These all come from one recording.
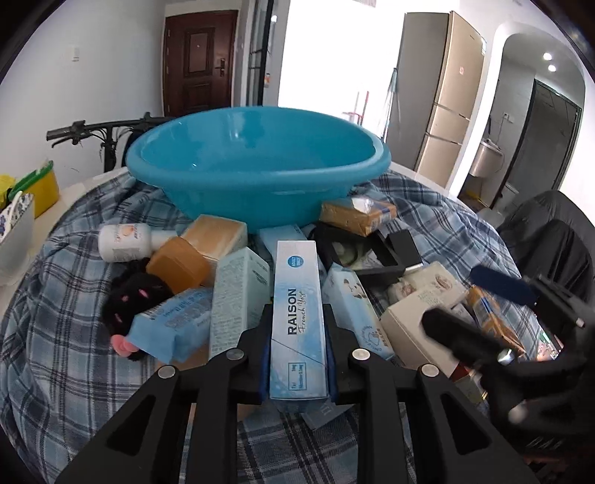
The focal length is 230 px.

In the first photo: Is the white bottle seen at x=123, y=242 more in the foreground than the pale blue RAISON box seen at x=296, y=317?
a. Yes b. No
b. No
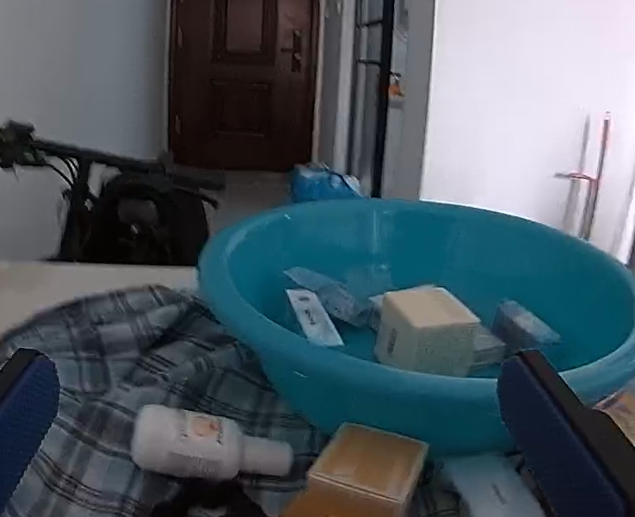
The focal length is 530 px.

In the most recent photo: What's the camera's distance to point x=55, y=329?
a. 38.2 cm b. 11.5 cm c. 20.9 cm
a. 38.2 cm
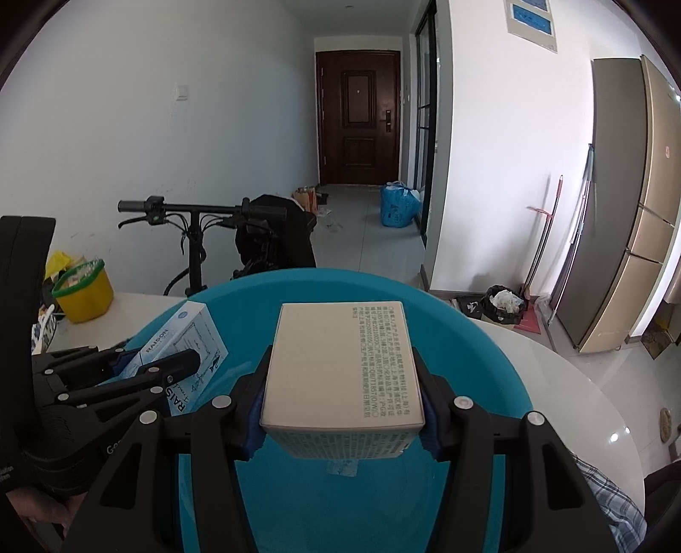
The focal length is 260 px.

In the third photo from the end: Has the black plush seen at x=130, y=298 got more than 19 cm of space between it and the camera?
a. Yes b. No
b. No
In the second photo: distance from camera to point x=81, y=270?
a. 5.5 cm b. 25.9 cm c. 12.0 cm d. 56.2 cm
d. 56.2 cm
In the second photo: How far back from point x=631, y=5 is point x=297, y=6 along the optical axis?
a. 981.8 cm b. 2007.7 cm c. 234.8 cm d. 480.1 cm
c. 234.8 cm
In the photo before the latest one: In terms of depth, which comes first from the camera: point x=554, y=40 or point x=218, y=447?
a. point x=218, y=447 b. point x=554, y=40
a. point x=218, y=447
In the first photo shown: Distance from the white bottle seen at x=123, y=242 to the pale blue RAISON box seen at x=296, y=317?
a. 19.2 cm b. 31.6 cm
a. 19.2 cm
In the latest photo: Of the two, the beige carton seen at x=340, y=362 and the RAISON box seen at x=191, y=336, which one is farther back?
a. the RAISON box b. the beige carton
a. the RAISON box
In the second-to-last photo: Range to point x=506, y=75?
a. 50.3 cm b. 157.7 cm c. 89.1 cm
b. 157.7 cm
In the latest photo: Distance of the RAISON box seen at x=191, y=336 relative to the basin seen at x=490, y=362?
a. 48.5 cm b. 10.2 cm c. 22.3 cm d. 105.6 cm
c. 22.3 cm
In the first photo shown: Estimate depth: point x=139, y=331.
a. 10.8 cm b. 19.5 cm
a. 10.8 cm
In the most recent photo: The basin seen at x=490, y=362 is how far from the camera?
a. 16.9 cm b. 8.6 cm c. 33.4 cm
a. 16.9 cm
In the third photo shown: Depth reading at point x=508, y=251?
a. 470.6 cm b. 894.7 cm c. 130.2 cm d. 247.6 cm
c. 130.2 cm
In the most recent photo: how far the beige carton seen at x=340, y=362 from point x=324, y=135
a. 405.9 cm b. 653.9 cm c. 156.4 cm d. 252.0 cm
a. 405.9 cm
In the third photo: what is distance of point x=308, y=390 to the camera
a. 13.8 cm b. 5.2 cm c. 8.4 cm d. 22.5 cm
c. 8.4 cm
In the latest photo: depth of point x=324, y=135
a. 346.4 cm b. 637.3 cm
a. 346.4 cm
